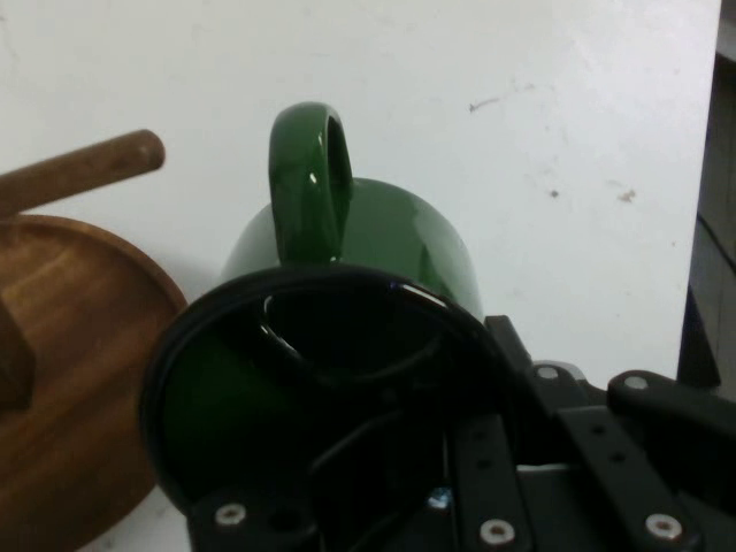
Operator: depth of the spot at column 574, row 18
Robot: 19.0 inches.
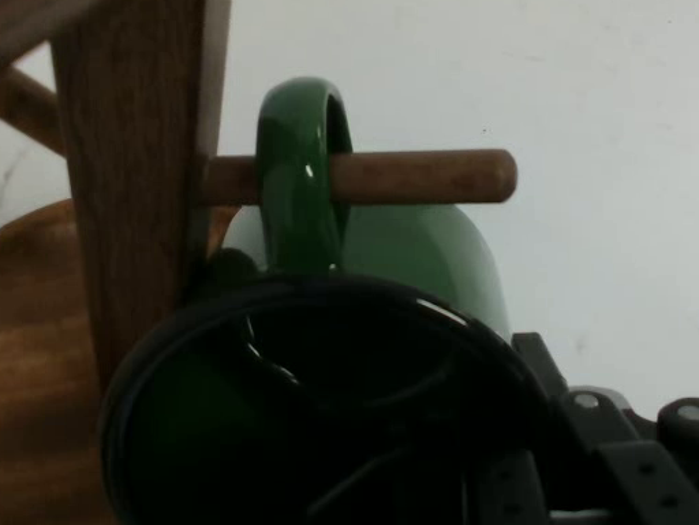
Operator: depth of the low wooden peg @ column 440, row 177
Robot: 5.6 inches.
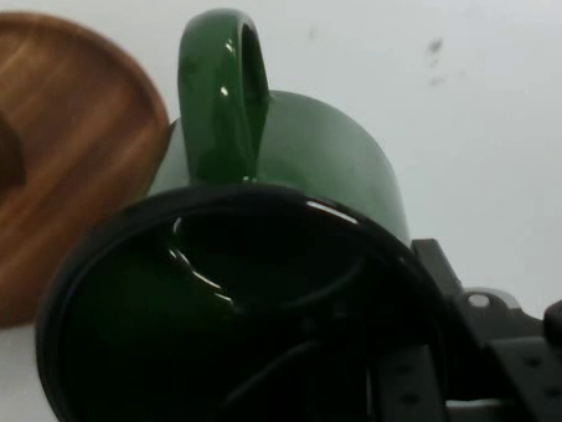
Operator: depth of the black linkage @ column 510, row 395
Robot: 4.6 inches.
